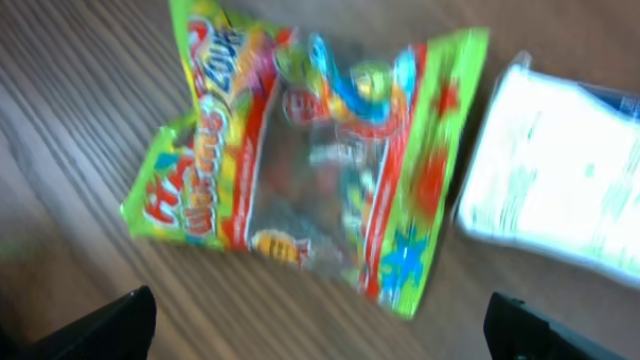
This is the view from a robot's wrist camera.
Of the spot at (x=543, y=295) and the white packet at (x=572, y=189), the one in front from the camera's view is the white packet at (x=572, y=189).
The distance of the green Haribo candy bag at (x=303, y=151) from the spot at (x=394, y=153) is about 4.4 cm.
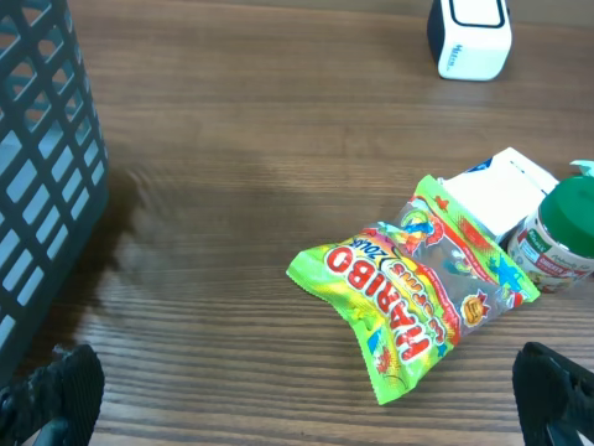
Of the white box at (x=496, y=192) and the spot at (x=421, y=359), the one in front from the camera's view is the spot at (x=421, y=359).
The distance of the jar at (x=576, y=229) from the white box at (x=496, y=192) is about 9.9 cm.
